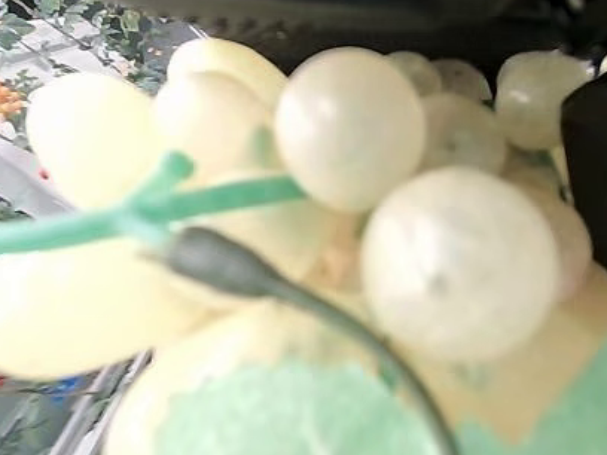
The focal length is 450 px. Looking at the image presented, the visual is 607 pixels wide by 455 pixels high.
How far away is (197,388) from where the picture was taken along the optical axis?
59 mm

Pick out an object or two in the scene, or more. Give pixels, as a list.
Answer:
- pale grapes (347, 199)

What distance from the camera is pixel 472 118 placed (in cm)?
7.5

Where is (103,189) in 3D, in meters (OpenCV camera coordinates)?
(-0.028, -0.006, 0.071)

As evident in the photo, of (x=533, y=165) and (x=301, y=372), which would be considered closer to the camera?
(x=301, y=372)

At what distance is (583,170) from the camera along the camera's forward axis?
0.06 meters

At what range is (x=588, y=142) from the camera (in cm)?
6.0

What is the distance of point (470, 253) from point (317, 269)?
0.02 metres

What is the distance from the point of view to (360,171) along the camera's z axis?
5.8cm

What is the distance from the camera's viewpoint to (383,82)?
5.8cm

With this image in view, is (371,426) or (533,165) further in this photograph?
(533,165)

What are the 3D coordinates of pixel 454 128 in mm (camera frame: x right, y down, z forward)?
(26, -17, 74)

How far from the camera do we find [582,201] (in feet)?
0.21

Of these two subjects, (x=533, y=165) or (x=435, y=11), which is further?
(x=533, y=165)

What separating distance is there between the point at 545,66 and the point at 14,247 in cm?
8.2

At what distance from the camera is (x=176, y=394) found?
0.06 metres
